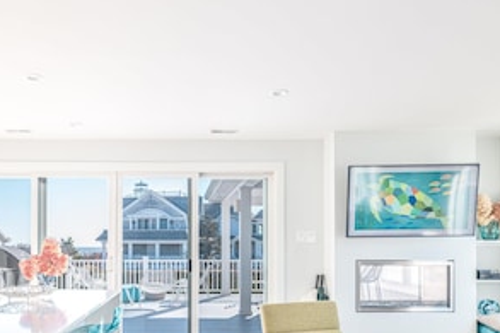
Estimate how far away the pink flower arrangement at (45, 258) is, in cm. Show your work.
Edge pixels: (22, 278), (61, 244)
Real size ≈ 34.9 cm
Size in pixels = sqrt((61 - 22)^2 + (278 - 244)^2) = 52 px
Focal length ≈ 480 px
Distance from the camera = focal length * real size / size in pixels = 480 * 34.9 / 52 = 322.2 cm
